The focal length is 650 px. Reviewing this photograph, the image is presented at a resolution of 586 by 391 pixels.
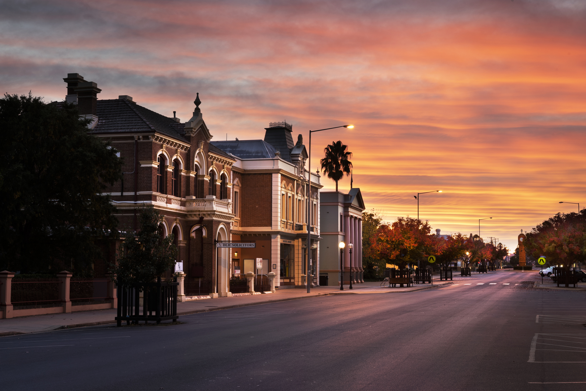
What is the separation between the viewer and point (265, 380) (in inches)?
413

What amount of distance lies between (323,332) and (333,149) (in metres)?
61.8

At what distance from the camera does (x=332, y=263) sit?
68250 millimetres

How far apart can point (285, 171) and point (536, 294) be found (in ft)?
72.5

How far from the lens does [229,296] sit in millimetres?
41062

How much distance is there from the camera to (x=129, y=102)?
39.4 m

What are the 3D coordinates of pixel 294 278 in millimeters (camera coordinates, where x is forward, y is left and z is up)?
(56625, -141, -7303)

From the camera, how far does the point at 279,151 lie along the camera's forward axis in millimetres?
59094

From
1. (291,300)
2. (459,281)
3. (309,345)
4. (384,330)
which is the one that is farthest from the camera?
(459,281)

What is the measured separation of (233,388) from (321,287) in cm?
4873

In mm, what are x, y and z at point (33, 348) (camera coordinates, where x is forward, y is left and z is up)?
(15367, 6180, -3643)

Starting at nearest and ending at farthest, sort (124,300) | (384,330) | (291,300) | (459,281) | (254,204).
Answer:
(384,330) < (124,300) < (291,300) < (254,204) < (459,281)

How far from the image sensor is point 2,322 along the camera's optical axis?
2248cm

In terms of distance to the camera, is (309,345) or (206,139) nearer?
(309,345)

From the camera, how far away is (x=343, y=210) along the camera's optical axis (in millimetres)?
70625

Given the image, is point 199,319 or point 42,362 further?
point 199,319

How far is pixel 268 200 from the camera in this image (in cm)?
5294

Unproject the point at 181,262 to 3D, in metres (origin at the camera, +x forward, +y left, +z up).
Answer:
(34.53, 5.95, -3.58)

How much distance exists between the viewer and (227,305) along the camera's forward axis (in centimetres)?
3206

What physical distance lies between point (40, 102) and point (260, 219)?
26.0m

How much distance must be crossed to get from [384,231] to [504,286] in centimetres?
1488

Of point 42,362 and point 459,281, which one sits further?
point 459,281

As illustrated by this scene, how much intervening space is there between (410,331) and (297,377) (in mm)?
8495
